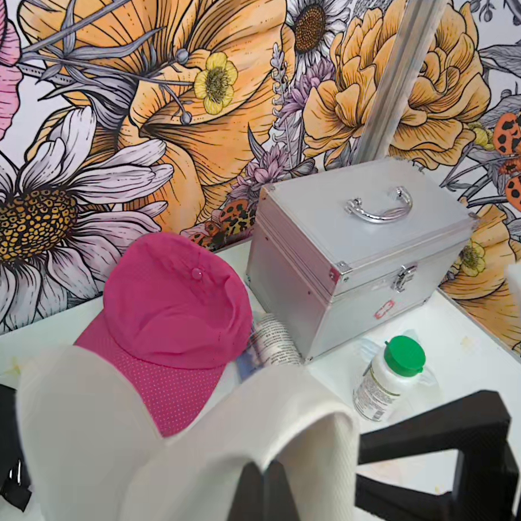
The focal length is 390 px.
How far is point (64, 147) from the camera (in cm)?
38.3
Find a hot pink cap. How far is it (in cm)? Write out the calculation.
Location: (170, 329)
Endpoints: (105, 286), (223, 370)
Size in pixels = sqrt((223 - 105)^2 + (370 - 286)^2) = 145 px
Real size: about 18.1 cm
Depth = focal length * real size / size in pixels = 390 * 18.1 / 145 = 48.7 cm
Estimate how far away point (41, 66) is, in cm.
33.3
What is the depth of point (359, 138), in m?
0.709
